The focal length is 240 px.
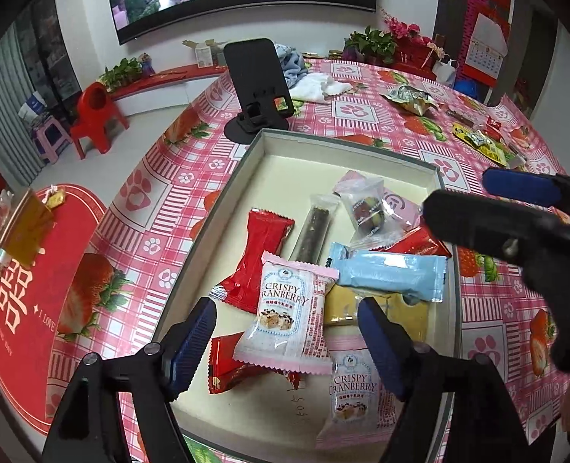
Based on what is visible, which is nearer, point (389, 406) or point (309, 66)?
point (389, 406)

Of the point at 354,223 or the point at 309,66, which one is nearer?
the point at 354,223

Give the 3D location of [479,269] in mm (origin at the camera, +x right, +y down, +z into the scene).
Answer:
(205, 38, 181)

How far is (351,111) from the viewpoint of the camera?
341 mm

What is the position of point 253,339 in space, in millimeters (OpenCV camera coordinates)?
(-18, 62, 124)

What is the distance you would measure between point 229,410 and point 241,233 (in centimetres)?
15.0

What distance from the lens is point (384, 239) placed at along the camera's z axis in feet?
0.593

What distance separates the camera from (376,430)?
10.3cm

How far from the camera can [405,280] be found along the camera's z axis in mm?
156

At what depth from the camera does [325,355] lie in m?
0.125

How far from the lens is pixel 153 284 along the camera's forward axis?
18.3 centimetres

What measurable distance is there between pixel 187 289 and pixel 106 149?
1.853 m

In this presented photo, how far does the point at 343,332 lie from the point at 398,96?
0.409 metres

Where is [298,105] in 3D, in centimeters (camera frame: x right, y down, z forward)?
(2.3, -21.2, 35.2)

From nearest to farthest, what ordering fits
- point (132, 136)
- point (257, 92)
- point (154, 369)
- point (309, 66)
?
point (154, 369), point (257, 92), point (309, 66), point (132, 136)

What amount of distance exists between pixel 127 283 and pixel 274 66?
0.288 metres

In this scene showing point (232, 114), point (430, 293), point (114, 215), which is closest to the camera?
point (430, 293)

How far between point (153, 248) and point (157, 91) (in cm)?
177.8

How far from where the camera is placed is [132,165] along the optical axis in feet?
3.893

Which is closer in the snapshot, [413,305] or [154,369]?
[154,369]

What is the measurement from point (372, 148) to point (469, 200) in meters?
0.195

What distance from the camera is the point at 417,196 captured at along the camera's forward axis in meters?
0.234

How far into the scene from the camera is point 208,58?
1230 millimetres
